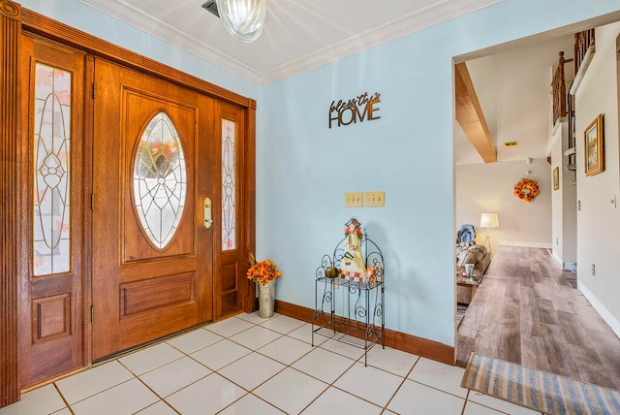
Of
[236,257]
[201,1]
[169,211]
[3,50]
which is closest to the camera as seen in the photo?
[3,50]

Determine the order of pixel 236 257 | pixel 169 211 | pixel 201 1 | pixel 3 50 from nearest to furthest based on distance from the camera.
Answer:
pixel 3 50 < pixel 201 1 < pixel 169 211 < pixel 236 257

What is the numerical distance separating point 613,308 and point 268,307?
10.9 feet

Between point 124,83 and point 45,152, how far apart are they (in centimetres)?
73

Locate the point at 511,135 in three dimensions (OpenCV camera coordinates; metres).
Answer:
(5.11, -1.83, 7.34)

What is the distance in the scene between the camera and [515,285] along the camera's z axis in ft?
14.1

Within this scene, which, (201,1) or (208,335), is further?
(208,335)

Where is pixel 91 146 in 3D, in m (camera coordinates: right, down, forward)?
(-1.53, -0.42, 2.02)

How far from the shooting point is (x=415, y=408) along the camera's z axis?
5.24 feet

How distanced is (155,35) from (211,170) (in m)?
1.15

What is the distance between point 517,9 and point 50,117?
3097 millimetres

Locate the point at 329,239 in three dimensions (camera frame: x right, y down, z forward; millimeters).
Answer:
(187, 296, 2719)

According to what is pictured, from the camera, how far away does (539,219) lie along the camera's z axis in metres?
7.81

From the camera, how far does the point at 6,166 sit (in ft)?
5.32

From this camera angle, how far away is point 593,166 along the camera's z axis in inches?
130

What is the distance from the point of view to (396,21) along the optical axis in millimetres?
2230

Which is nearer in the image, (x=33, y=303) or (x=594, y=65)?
(x=33, y=303)

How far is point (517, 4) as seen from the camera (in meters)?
1.87

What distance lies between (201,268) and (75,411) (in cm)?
127

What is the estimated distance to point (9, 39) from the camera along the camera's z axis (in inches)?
63.9

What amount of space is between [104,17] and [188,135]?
0.95 meters

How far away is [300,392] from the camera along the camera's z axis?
1.75 metres

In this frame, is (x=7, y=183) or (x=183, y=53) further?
(x=183, y=53)
